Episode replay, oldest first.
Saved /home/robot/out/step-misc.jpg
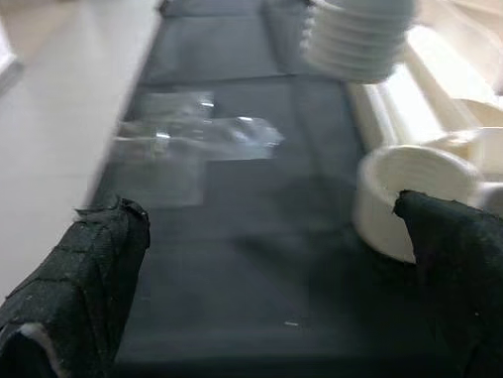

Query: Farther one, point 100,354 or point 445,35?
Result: That's point 445,35.
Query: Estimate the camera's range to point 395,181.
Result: I'd estimate 21.0 centimeters.
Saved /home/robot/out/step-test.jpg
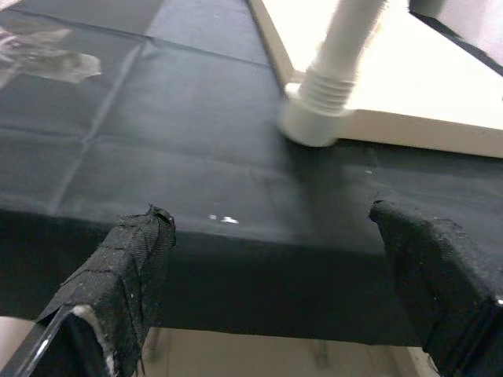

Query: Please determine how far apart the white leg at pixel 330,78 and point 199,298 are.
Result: They're about 16.8 centimeters apart.
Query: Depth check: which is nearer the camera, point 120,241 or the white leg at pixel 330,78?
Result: Should be point 120,241.
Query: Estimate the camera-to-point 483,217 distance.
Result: Approximately 25.0 centimeters.
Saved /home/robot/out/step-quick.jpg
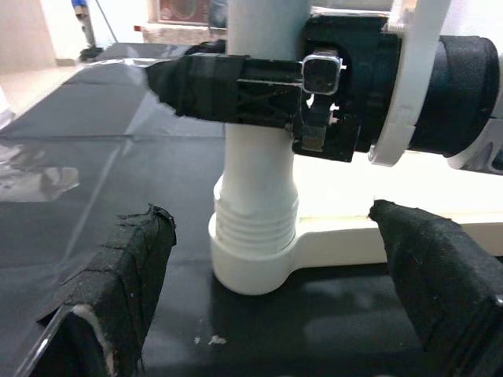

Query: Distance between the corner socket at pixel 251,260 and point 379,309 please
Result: Around 8.9 centimeters, point to point.
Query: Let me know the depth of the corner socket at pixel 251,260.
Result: The corner socket at pixel 251,260 sits about 17.8 centimeters away.
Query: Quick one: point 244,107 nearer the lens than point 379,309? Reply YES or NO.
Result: YES.
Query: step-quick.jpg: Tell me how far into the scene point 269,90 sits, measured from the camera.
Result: The depth is 11.6 centimeters.
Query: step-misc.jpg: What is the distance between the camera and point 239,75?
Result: Estimated at 37.7 centimeters.
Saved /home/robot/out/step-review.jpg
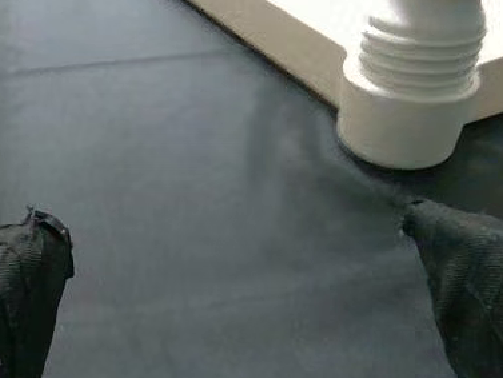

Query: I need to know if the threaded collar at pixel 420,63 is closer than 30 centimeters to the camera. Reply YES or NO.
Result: YES.
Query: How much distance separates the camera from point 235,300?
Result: Roughly 17.8 centimeters from the viewpoint.
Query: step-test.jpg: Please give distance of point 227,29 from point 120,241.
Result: About 43.2 centimeters.
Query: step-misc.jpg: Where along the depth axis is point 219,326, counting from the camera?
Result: 17.8 centimeters or so.
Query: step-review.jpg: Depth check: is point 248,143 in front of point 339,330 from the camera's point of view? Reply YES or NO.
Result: NO.
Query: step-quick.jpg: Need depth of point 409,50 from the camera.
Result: The camera is 10.4 centimeters from point 409,50.
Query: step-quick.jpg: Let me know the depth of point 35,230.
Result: The camera is 23.4 centimeters from point 35,230.
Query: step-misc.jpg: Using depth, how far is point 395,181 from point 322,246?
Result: About 5.1 centimeters.
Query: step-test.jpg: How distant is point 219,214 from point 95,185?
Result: My estimate is 7.8 centimeters.
